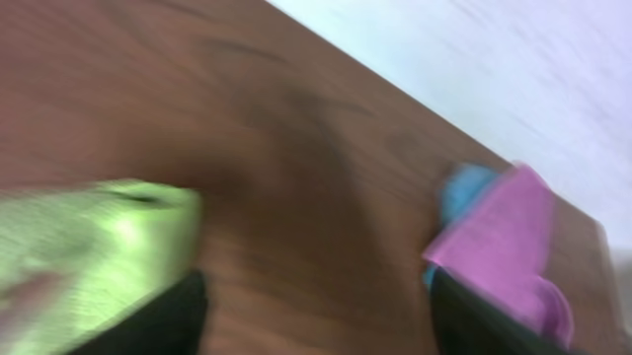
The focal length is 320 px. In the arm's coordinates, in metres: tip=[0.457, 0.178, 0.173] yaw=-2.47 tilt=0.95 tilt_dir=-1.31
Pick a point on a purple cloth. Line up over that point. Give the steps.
Purple cloth: at (499, 242)
Going straight down, the gripper lands at: (196, 305)
Error right in the image ≈ 0.312 m
Error up in the image ≈ 0.070 m
Image right, in the arm's axes = (cos(yaw), sin(yaw)) = (cos(-2.47), sin(-2.47)) = (-0.783, -0.622)
Image up, in the arm's axes = (-sin(yaw), cos(yaw)) = (0.622, -0.783)
Move = error right * image right + error up * image up = 0.312 * (-0.783, -0.622) + 0.070 * (0.622, -0.783) = (-0.201, -0.249) m
Target = tip + move = (0.457, 0.178) + (-0.201, -0.249) = (0.256, -0.071) m
Length of the move = sqrt((-0.201)^2 + (-0.249)^2) = 0.320 m
Lined up before the move (within 0.02 m)? 0.320 >= 0.02, so no
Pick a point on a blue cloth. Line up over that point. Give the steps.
Blue cloth: at (464, 192)
Going straight down, the gripper lands at: (196, 305)
Error right in the image ≈ 0.296 m
Error up in the image ≈ 0.135 m
Image right, in the arm's axes = (cos(yaw), sin(yaw)) = (cos(-2.47), sin(-2.47)) = (-0.783, -0.622)
Image up, in the arm's axes = (-sin(yaw), cos(yaw)) = (0.622, -0.783)
Move = error right * image right + error up * image up = 0.296 * (-0.783, -0.622) + 0.135 * (0.622, -0.783) = (-0.148, -0.290) m
Target = tip + move = (0.457, 0.178) + (-0.148, -0.290) = (0.309, -0.112) m
Length of the move = sqrt((-0.148)^2 + (-0.290)^2) = 0.326 m
Lined up before the move (within 0.02 m)? 0.326 >= 0.02, so no
